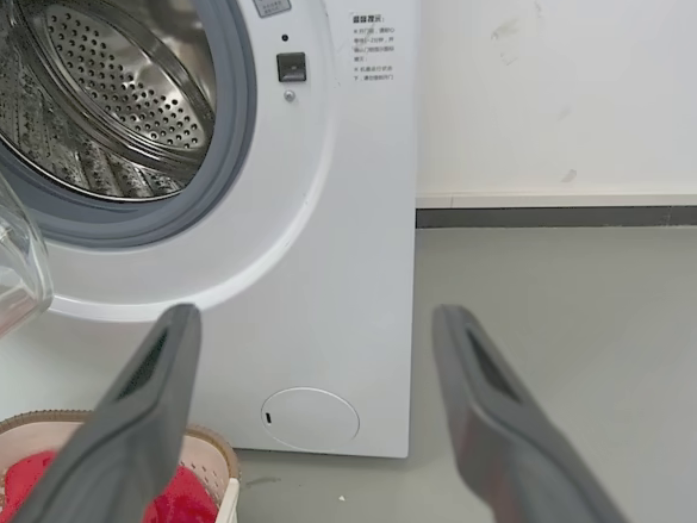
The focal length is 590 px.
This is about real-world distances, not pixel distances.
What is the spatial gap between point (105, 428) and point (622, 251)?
3.704ft

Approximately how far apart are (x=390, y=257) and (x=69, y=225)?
1.032ft

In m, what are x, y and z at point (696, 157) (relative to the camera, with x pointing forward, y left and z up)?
(1.068, -0.604, 0.181)

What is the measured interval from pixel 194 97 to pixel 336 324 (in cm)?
47.0

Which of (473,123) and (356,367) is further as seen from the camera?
(473,123)

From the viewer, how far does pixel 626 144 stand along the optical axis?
106.2 centimetres

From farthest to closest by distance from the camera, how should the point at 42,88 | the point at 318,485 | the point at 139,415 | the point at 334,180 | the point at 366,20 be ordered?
the point at 42,88
the point at 318,485
the point at 334,180
the point at 366,20
the point at 139,415

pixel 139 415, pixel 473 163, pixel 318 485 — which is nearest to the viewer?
pixel 139 415

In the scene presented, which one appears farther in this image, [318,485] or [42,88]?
[42,88]

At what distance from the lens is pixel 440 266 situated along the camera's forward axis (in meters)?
1.085

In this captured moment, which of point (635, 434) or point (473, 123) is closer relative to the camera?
point (635, 434)

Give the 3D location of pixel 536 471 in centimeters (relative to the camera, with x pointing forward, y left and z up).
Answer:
(7.8, -2.5, -2.8)

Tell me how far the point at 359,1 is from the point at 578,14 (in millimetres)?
681

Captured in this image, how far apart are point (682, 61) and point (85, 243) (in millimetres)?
949

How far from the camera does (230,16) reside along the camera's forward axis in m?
0.441

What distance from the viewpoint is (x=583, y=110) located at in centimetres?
103.5

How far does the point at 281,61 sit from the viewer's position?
0.455 metres

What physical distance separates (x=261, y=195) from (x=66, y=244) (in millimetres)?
212

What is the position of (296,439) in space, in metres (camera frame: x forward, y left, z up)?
(0.676, 0.062, -0.207)

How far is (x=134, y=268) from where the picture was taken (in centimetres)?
57.4

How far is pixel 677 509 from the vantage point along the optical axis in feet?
2.135

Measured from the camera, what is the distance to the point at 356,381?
2.025 feet

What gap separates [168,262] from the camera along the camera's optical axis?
0.567 m
